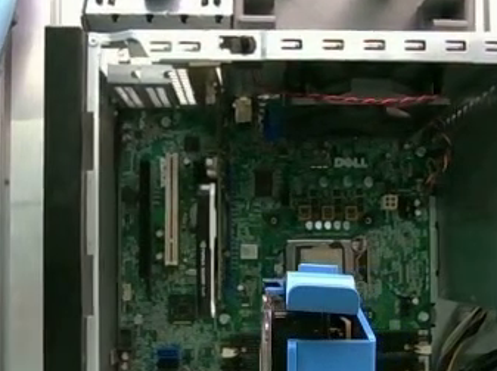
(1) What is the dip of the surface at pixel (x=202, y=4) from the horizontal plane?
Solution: 22 degrees
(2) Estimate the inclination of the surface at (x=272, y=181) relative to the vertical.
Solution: 84 degrees
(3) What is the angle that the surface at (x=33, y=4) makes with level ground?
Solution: 0 degrees
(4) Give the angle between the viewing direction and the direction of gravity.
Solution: 7 degrees
